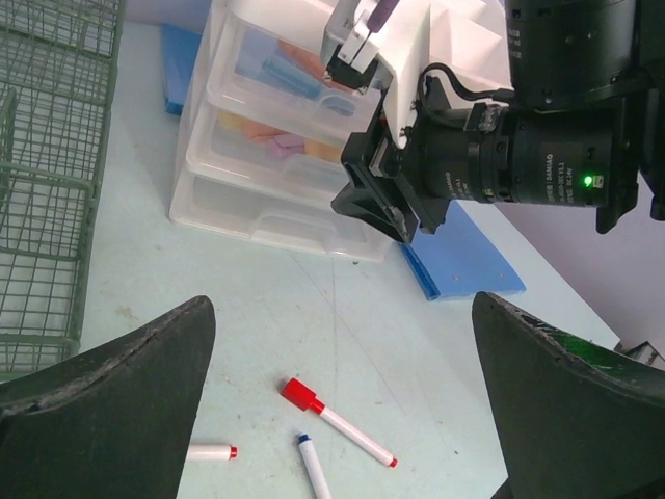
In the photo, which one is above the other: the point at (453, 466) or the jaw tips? The jaw tips
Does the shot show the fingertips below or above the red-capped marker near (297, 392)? Above
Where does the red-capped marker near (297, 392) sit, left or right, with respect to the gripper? Left
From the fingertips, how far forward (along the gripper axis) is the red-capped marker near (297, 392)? About 5 cm
